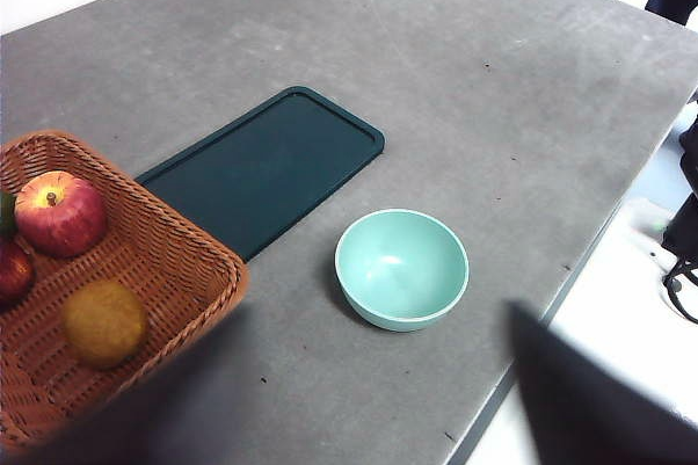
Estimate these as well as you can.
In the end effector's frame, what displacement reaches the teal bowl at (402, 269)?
right by 0.022 meters, then down by 0.185 meters, then forward by 0.354 meters

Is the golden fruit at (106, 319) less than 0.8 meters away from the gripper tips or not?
yes

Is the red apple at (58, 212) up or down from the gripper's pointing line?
down

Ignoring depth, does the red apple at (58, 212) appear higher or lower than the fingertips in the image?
higher

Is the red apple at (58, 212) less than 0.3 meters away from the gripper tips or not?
no

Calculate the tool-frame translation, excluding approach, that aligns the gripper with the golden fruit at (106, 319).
left by 0.212 meters, then down by 0.166 meters

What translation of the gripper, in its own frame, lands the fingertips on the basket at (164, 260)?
left by 0.199 meters, then down by 0.160 meters, then forward by 0.327 meters

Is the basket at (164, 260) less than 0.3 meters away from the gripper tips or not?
no

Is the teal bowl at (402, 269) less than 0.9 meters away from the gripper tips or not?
yes

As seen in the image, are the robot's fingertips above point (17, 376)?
yes

